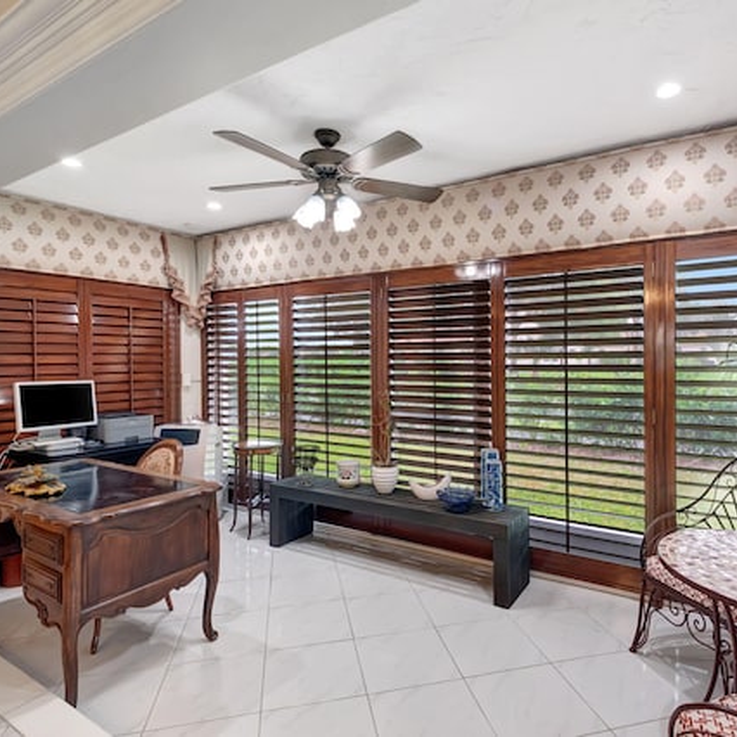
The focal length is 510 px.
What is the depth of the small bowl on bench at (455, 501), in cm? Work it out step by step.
Endpoints: (437, 499), (477, 499)
Physical size ≈ 24.9 cm
Apparent size = 477 - 437 = 40 px
Depth = focal length · physical size / apparent size = 510 · 24.9 / 40 = 317.5 cm
